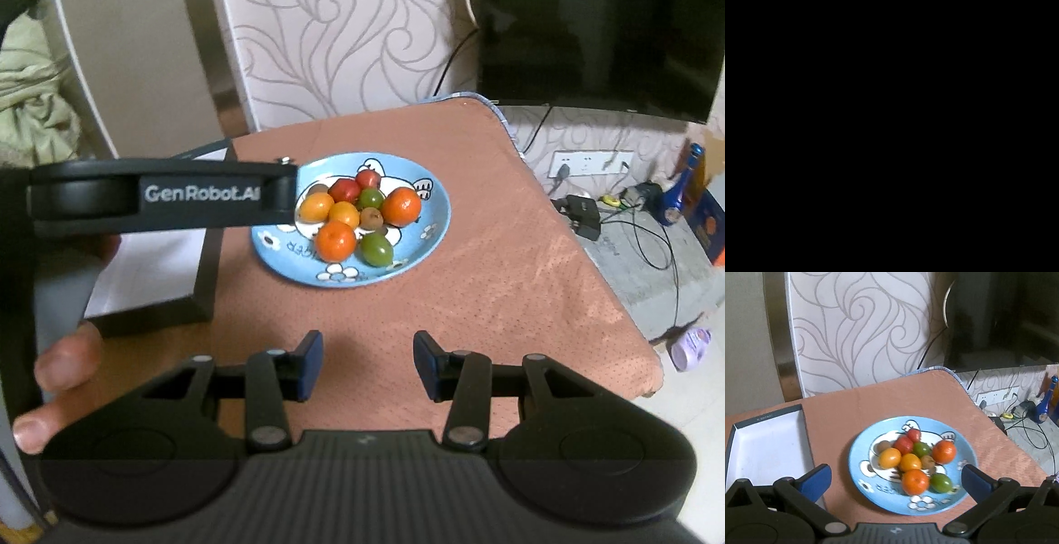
### Is the dark TV at 1007,314 farther from the camera than the blue bottle at 1045,408?
no

### Distance of the table at 897,394 from the lens?
around 52.4 centimeters

### Based on this photo, what's the distance between the dark TV at 1007,314 and the green fruit at 940,483?
around 67.6 centimeters

### From the camera, how far is the green fruit at 940,483?
around 27.7 centimeters

